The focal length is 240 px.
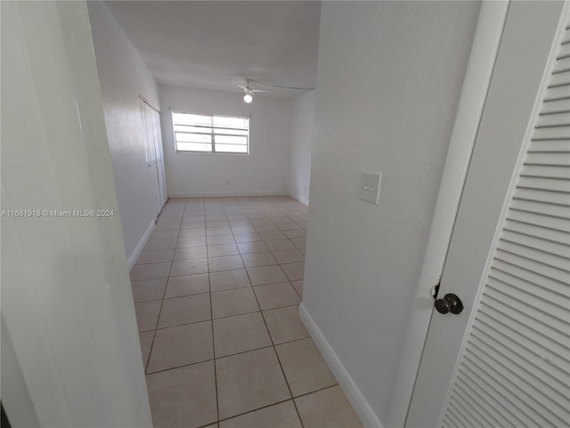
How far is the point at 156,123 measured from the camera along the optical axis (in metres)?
4.52

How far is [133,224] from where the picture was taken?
2.62 m

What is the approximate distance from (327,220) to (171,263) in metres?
2.03

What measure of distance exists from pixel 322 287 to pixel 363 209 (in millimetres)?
643

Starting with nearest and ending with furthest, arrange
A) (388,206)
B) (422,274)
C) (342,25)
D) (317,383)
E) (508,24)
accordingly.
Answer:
(508,24), (422,274), (388,206), (342,25), (317,383)

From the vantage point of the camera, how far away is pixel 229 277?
2375 mm

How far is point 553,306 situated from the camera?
0.49m

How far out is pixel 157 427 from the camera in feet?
3.63

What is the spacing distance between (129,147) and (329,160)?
2.41 m

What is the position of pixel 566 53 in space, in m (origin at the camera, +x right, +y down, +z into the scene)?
(0.52, -0.30, 0.44)

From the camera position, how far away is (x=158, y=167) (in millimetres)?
4496

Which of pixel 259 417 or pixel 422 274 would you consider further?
pixel 259 417

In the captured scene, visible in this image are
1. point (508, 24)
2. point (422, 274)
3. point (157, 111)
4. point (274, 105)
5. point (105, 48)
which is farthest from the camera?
point (274, 105)

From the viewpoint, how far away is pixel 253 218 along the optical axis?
4.35 meters

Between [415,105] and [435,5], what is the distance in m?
0.27

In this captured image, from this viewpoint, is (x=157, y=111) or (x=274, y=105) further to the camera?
(x=274, y=105)

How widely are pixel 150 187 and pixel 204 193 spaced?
2308 mm

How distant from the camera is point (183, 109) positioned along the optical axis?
5.23m

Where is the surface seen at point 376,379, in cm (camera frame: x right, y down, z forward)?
(41, 73, 105)

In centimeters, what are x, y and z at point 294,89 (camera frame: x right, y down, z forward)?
(19, -254, 484)

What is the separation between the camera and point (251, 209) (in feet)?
16.2

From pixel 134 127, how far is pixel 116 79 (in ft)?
2.08
